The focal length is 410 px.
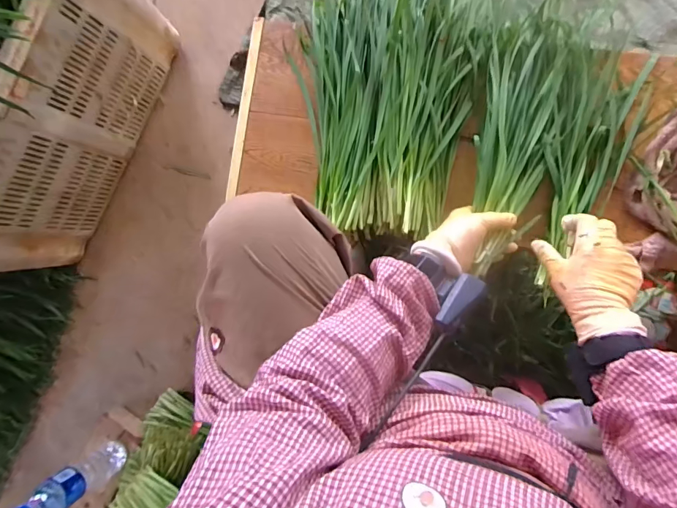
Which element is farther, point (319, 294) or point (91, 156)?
point (91, 156)

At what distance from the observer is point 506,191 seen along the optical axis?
1.760ft

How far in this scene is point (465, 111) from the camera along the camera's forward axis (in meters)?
0.57

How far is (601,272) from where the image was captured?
0.44 m

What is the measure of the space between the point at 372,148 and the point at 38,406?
101.7 centimetres

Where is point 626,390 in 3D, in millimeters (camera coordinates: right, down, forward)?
(275, 129, 381)

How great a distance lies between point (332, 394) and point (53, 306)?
89.6cm

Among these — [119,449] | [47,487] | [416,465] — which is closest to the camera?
[416,465]

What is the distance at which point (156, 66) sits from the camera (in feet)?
2.86

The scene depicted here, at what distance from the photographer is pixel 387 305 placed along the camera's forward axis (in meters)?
0.44

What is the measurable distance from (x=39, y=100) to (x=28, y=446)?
0.84 m

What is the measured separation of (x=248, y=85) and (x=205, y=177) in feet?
1.08

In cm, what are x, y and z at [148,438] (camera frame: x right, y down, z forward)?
(-34.7, 33.9, 80.0)

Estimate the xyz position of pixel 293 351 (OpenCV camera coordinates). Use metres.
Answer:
(-0.042, 0.093, 0.403)

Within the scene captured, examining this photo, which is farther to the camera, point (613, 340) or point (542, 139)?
point (542, 139)

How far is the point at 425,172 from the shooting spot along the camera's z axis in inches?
22.65

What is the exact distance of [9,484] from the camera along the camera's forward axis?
3.407 feet

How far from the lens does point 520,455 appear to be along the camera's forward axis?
0.36 m

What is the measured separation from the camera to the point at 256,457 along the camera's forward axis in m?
0.31

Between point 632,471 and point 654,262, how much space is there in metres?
0.31

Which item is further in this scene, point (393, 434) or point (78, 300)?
point (78, 300)

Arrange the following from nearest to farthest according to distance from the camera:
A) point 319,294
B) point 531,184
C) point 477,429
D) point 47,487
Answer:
1. point 477,429
2. point 319,294
3. point 531,184
4. point 47,487

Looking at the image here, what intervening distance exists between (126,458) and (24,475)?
0.34m
